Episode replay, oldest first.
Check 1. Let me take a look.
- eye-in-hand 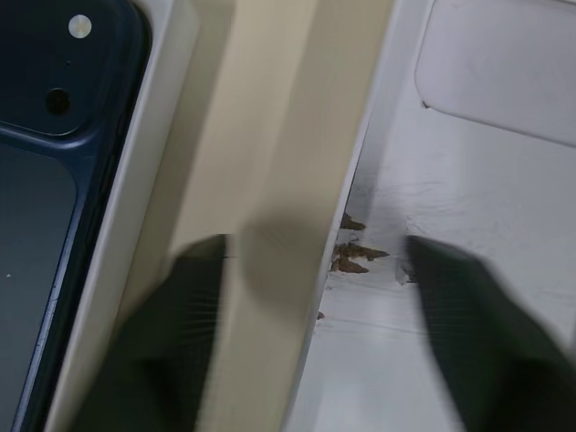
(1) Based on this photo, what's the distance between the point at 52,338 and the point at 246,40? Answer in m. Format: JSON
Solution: {"value_m": 0.100}
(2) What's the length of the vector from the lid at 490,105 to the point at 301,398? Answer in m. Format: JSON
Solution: {"value_m": 0.107}
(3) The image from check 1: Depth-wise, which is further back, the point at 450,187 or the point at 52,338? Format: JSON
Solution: {"value": "point at 450,187"}
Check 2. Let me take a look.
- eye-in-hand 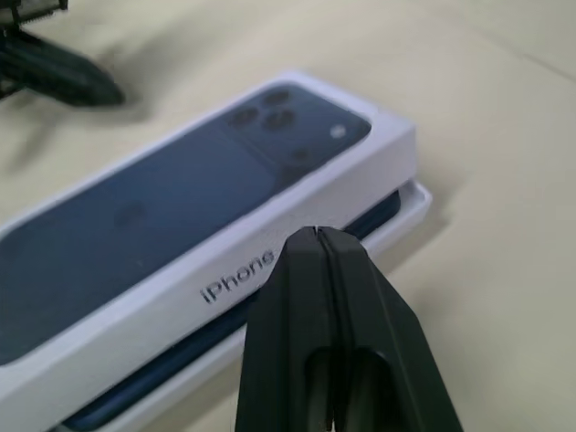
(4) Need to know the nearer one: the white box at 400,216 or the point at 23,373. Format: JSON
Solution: {"value": "point at 23,373"}
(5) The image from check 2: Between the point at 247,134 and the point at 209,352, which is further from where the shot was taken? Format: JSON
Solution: {"value": "point at 247,134"}
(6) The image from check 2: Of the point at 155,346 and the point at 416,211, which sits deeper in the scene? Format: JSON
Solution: {"value": "point at 416,211"}
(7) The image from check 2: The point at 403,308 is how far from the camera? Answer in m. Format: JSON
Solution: {"value_m": 0.067}
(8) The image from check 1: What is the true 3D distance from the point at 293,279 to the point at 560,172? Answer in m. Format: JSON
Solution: {"value_m": 0.086}
